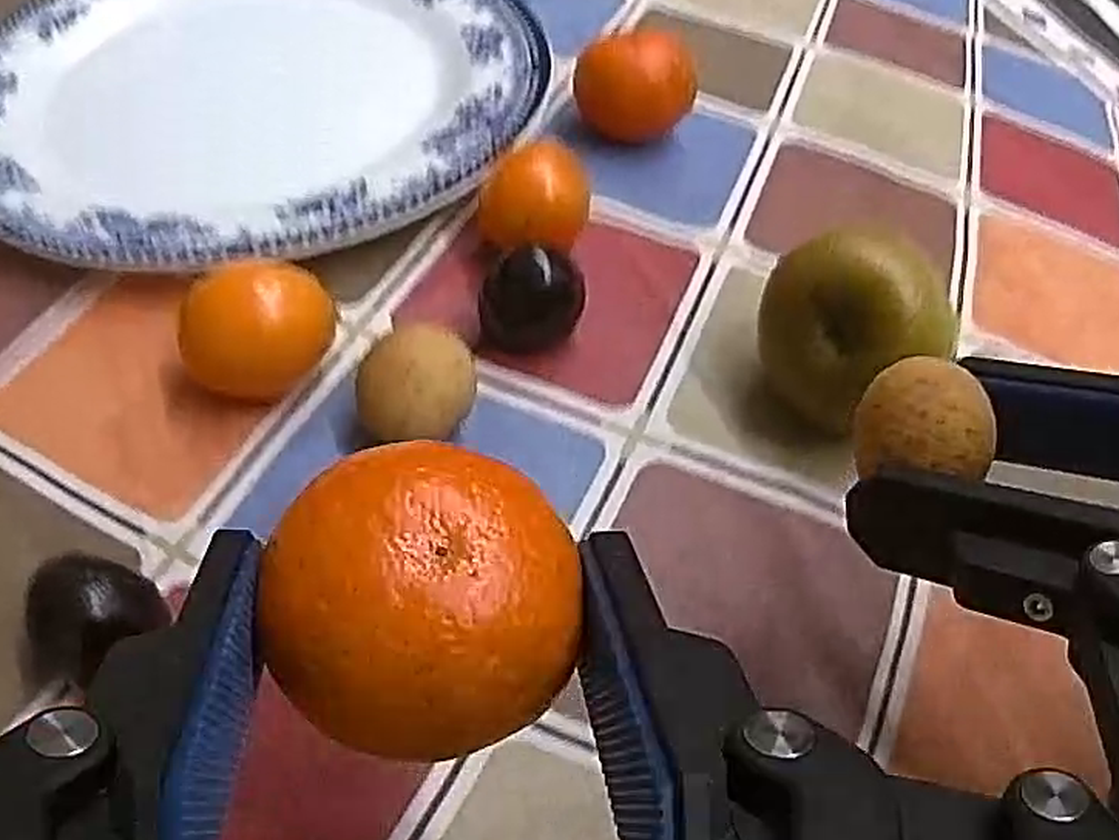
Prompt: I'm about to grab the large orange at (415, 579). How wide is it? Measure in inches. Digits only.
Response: 1.5

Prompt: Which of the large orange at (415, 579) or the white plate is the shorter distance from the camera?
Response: large orange

